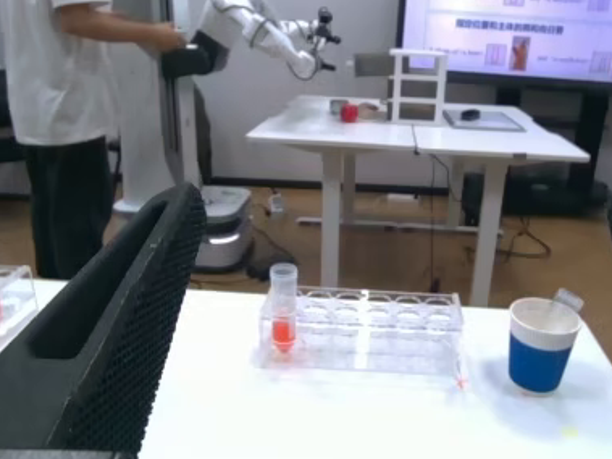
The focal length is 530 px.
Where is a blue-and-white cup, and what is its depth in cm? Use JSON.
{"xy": [544, 319], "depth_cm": 60.1}
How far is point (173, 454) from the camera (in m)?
0.501
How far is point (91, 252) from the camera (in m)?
1.824
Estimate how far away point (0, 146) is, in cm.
267.7
